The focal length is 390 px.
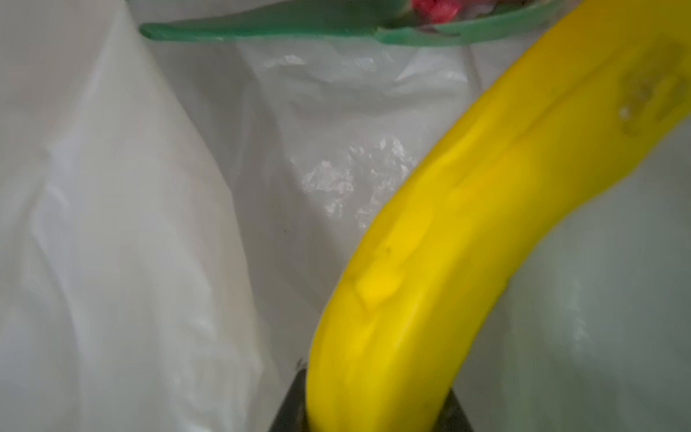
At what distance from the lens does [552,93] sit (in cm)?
5.8

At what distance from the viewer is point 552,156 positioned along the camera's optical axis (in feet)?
0.194

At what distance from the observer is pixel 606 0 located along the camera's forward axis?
5.5 cm

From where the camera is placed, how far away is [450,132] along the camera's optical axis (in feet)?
0.215

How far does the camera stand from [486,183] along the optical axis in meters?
0.061

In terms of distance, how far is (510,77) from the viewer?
0.061 metres

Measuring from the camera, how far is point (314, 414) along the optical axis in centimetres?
7.5

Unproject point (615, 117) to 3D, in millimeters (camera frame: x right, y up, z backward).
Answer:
(43, 15, -58)

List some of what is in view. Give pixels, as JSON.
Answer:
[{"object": "banana", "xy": [484, 214]}]

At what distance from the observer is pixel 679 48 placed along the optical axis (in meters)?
0.055
